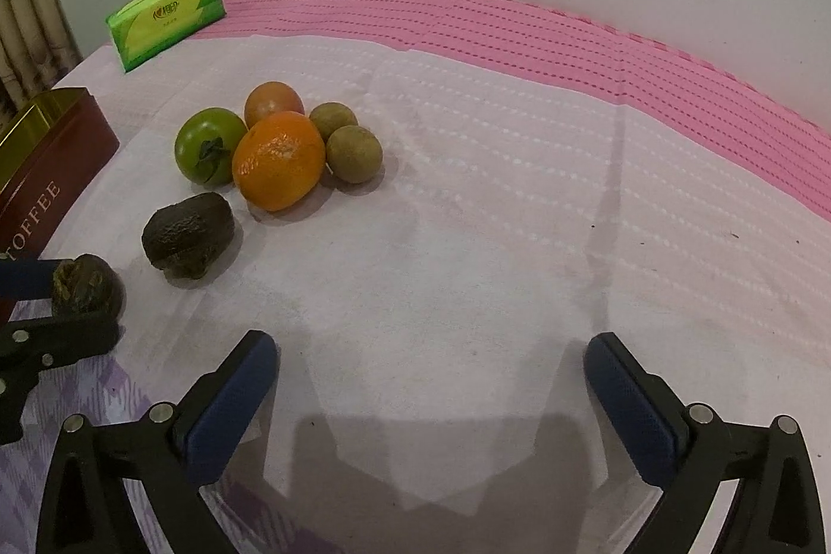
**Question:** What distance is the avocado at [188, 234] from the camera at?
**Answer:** 10.9 cm

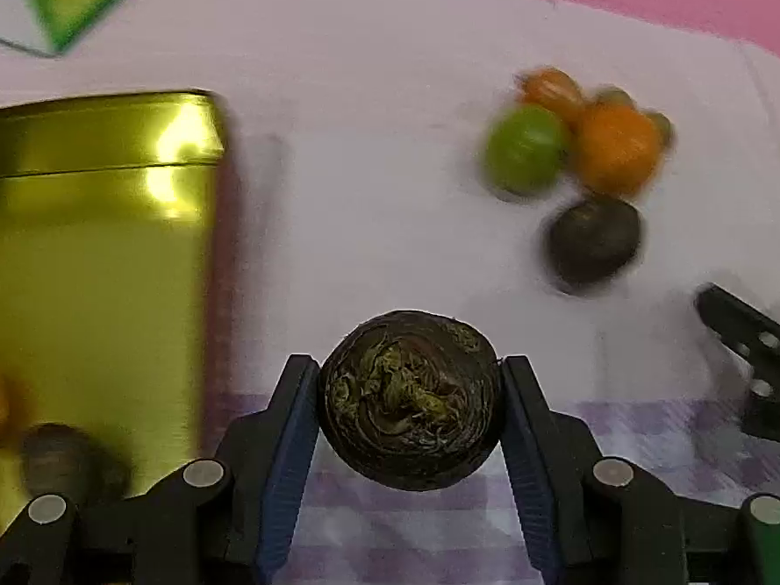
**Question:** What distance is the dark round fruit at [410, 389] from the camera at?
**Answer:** 10.0 cm

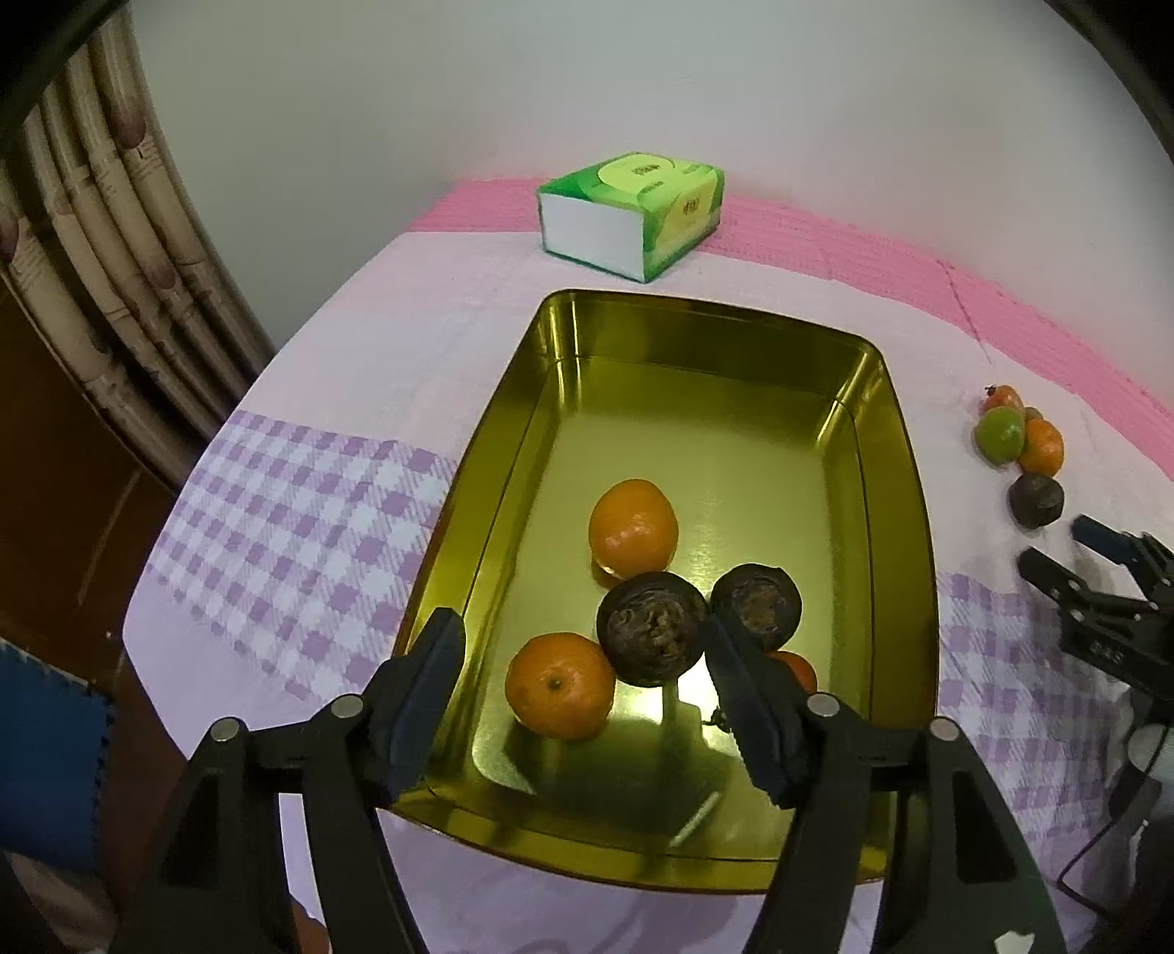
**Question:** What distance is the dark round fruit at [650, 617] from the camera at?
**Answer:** 14.7 cm

